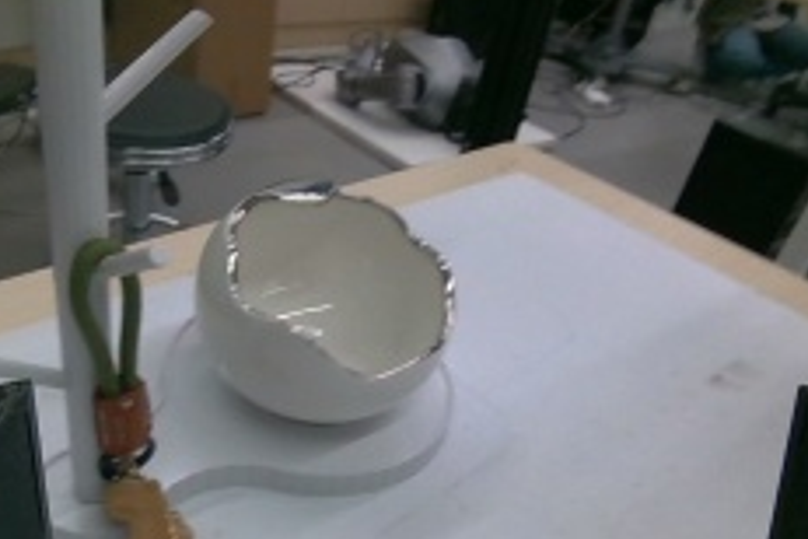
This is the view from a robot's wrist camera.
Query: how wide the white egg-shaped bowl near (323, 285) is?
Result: ~0.133 m
